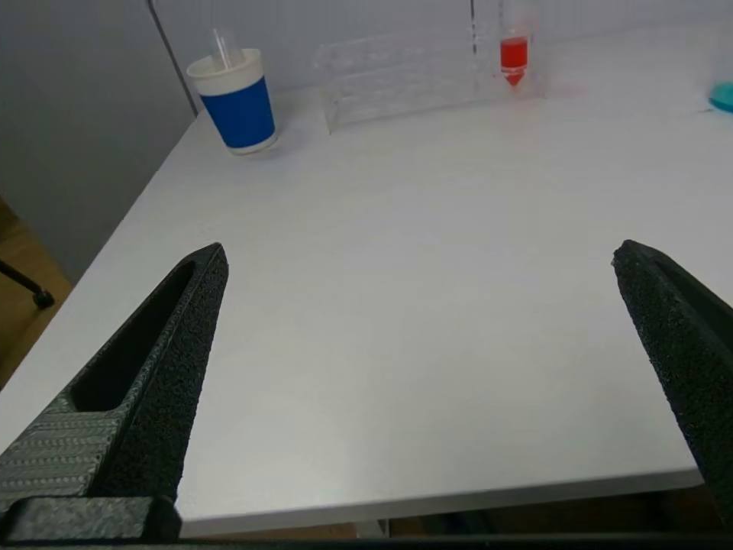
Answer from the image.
Prompt: How wide does the hand have to open to take the blue-sleeved paper cup seen at (230,88)?
Response: About 2.6in across.

Prompt: Determine the length of the blue-sleeved paper cup seen at (230,88).
Response: It comes to about 3.7in.

Prompt: Please tell me the depth of the blue-sleeved paper cup seen at (230,88) as seen from the camera.
Response: That's 19.7in.

